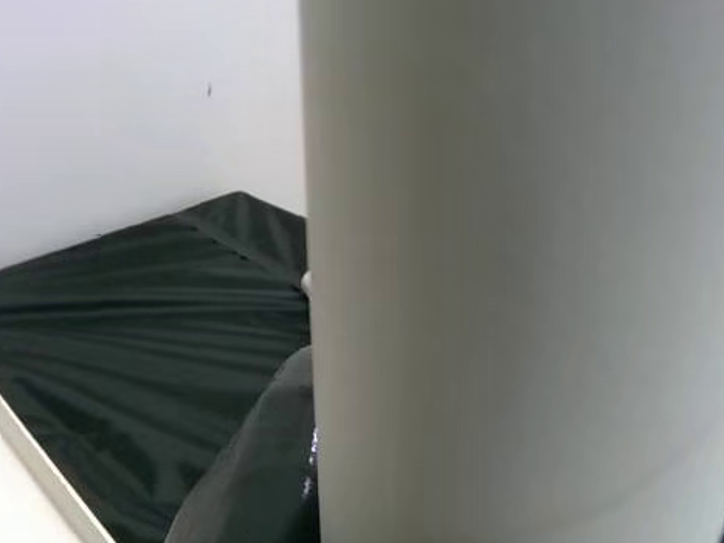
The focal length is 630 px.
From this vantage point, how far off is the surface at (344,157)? 5.3 cm
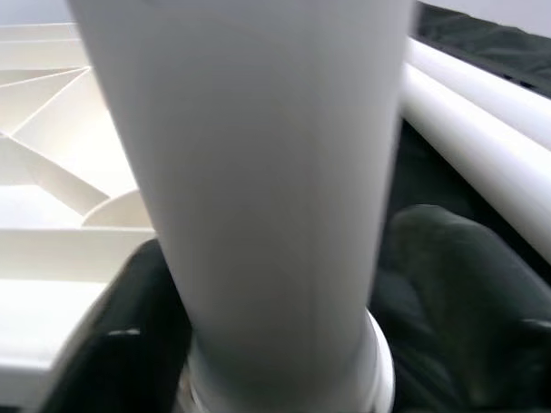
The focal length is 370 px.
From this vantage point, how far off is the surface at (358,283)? 6.7 cm
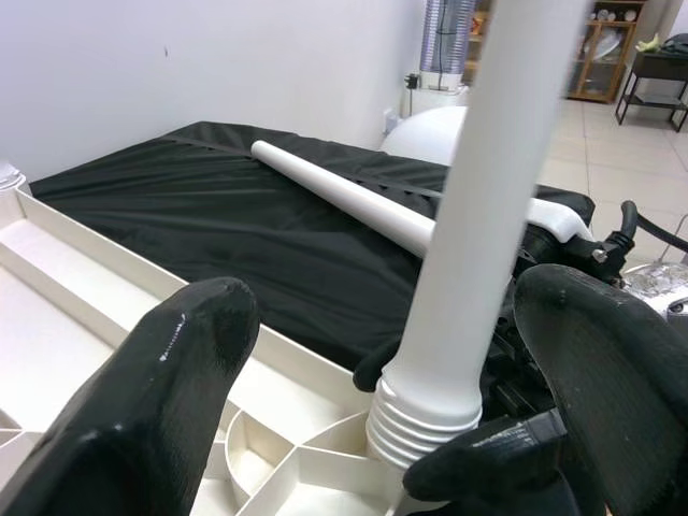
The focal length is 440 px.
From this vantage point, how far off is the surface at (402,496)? 19.6 cm
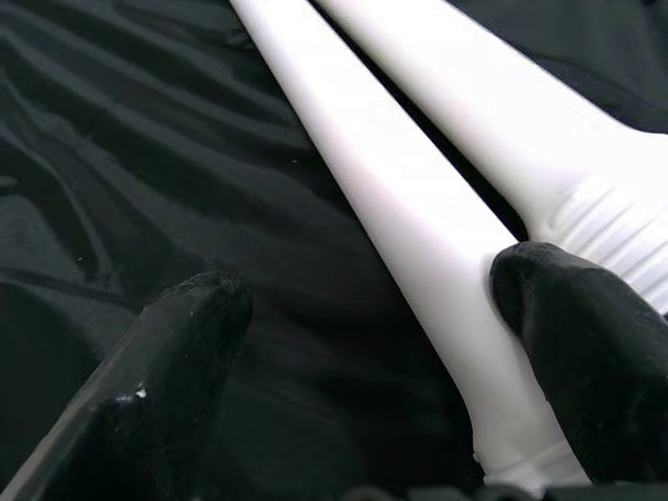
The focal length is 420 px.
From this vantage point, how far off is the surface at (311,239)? 15.5 cm
